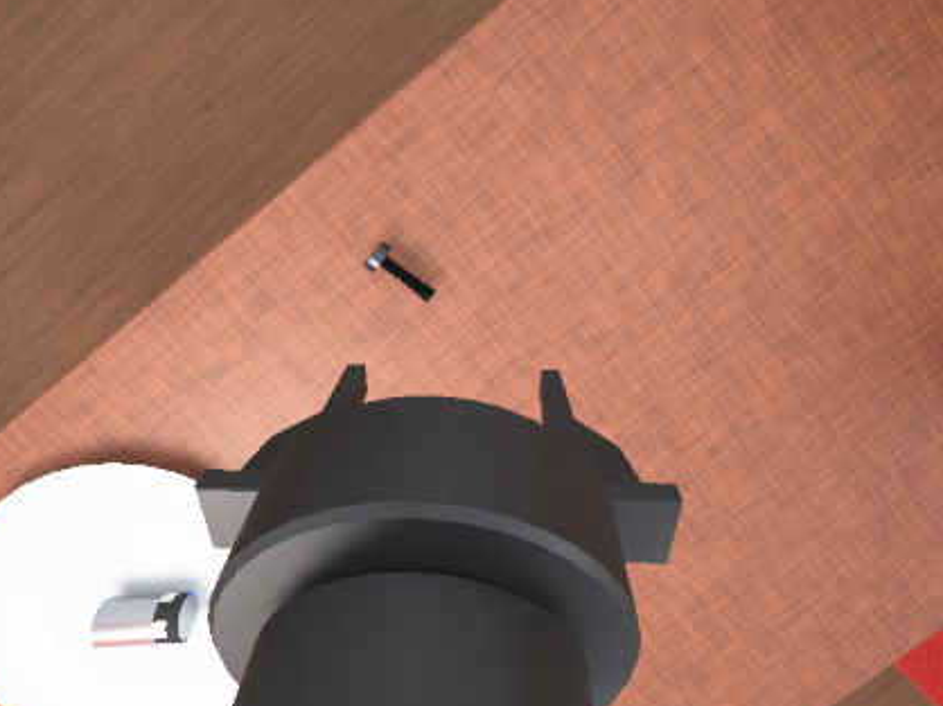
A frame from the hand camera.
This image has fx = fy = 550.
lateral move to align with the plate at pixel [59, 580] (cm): 31.6 to the left
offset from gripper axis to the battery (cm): 23.7 to the left, then 29.7 down
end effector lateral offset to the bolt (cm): 5.3 to the left
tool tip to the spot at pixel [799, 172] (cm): 35.6
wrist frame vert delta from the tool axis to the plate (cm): 29.2 down
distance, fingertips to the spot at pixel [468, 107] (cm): 26.2
